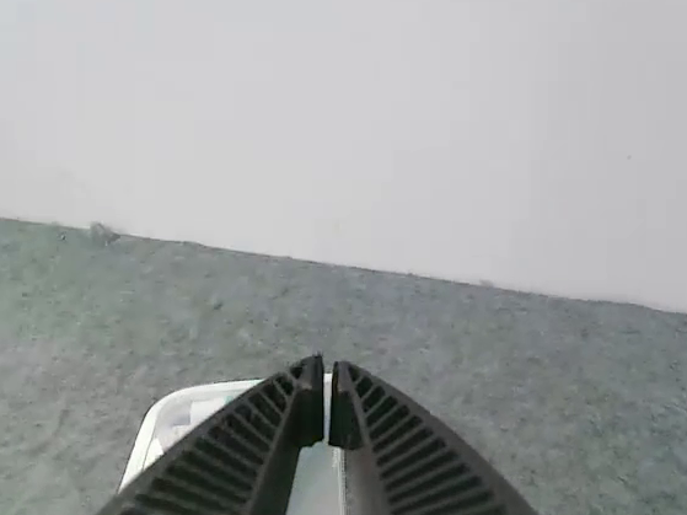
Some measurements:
Is the point at (x=649, y=363) further away from the camera than the point at (x=20, y=25)? (yes/no) -> no
Is the point at (x=300, y=43) further away from the camera than the point at (x=71, y=107)? (yes/no) -> no
Is the pale wall at (x=352, y=98) further away from the camera than the point at (x=299, y=436)? (yes/no) -> yes
Is the point at (x=323, y=223) further away from the camera than the point at (x=47, y=428)? (yes/no) -> yes
In this photo, does the worktop at (x=596, y=381) lie less than 700 millimetres from the point the shot was taken from? (yes/no) -> yes
How long would a straight line from the pale wall at (x=352, y=98) to the worktop at (x=596, y=381) be? Roughly is fine. Spell it out. -> two hundred seventy-nine millimetres
Tell me how far it is between the point at (x=323, y=223) and the point at (x=71, y=107). Roughly is fine. Spell it out. -> two hundred fifty-one millimetres
